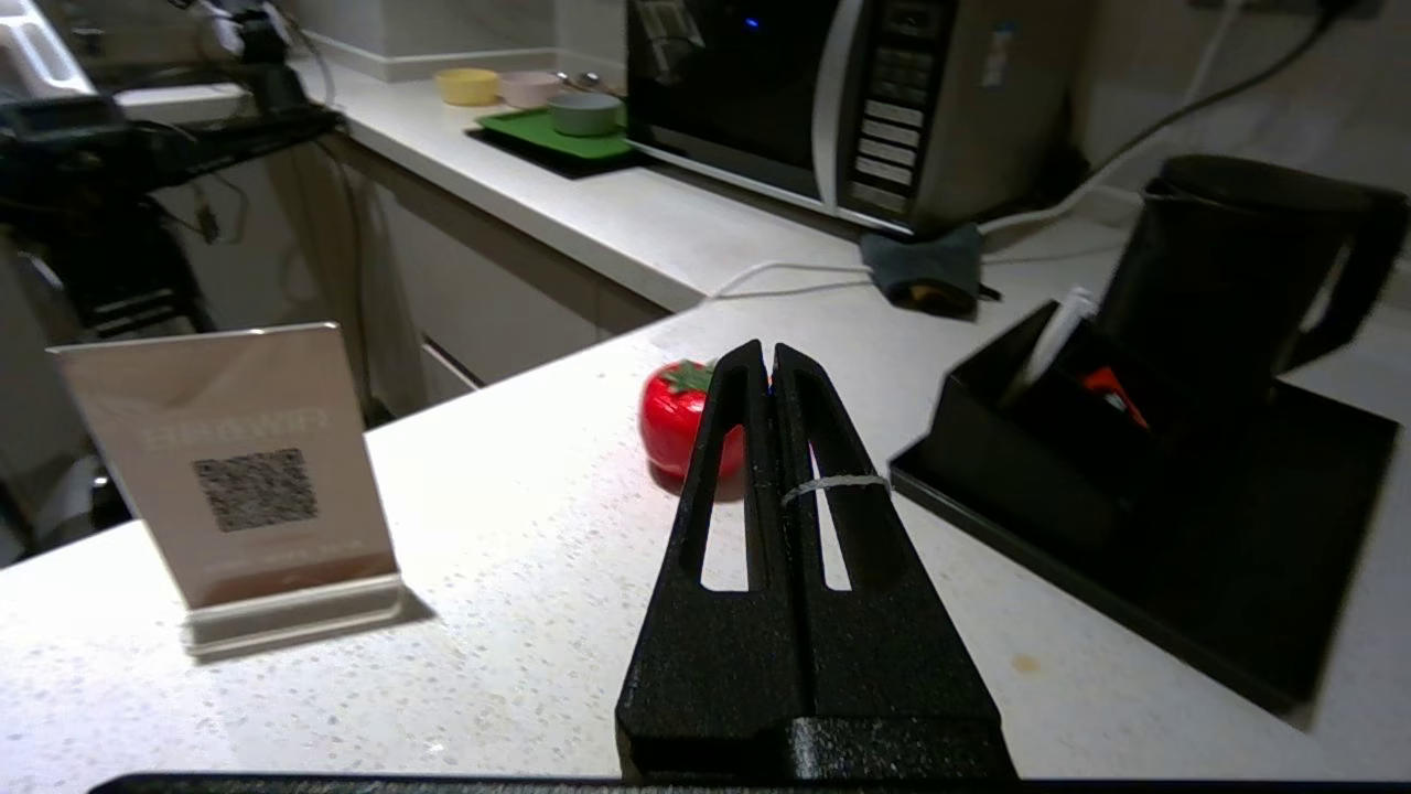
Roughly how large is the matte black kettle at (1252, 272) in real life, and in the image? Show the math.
Actual span ≈ 16.0 cm
Edge pixels: (1203, 403), (1291, 170)
Span in the image = √((1291 − 1203)² + (403 − 170)²) = 249 px
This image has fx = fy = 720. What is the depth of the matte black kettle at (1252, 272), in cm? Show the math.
Depth = focal length × actual span / span in the image = 720 × 16.0 / 249 = 46.3 cm
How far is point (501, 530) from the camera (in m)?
0.418
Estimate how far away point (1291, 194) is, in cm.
44.2
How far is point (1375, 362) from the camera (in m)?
0.679
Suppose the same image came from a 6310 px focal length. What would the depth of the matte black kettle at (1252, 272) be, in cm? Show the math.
Depth = focal length × actual span / span in the image = 6310 × 16.0 / 249 = 405.5 cm
